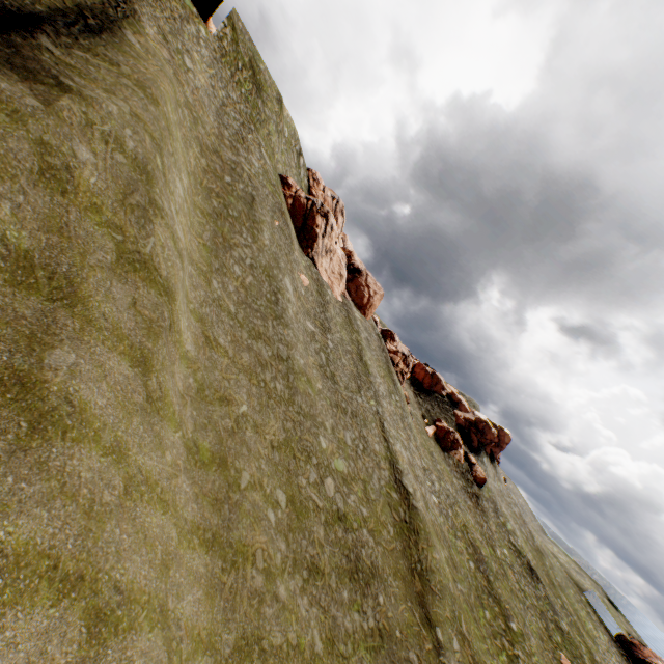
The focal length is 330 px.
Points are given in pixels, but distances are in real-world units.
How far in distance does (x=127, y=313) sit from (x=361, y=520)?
22586 mm

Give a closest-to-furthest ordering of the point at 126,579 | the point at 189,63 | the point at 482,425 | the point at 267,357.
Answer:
the point at 126,579 → the point at 267,357 → the point at 189,63 → the point at 482,425

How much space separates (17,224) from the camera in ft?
30.7

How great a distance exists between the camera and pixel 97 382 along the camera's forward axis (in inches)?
389

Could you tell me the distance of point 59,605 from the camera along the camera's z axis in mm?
7301

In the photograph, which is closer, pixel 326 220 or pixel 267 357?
pixel 267 357

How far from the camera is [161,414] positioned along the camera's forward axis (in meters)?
12.9

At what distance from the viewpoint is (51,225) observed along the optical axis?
33.6ft

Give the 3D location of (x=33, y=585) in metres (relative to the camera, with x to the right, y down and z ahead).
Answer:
(-6.25, 5.32, 6.96)

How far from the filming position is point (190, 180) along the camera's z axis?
75.6 ft

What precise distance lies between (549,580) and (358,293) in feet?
204

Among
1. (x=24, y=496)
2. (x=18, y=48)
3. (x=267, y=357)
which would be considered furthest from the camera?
(x=267, y=357)

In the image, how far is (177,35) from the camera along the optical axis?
30125 millimetres

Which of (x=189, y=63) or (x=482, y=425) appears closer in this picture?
(x=189, y=63)

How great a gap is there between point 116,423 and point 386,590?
22999 millimetres

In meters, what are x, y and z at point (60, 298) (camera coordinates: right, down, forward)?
(-8.11, -1.01, 9.93)

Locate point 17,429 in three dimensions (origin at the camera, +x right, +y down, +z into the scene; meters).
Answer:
(-7.28, 2.24, 7.68)

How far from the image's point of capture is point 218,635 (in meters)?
12.5

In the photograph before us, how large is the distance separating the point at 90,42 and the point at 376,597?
36.2 metres

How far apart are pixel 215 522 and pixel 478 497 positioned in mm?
54007

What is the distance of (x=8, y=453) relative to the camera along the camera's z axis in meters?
7.37

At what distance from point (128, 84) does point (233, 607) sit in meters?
24.6

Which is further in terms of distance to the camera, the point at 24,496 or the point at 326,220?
the point at 326,220
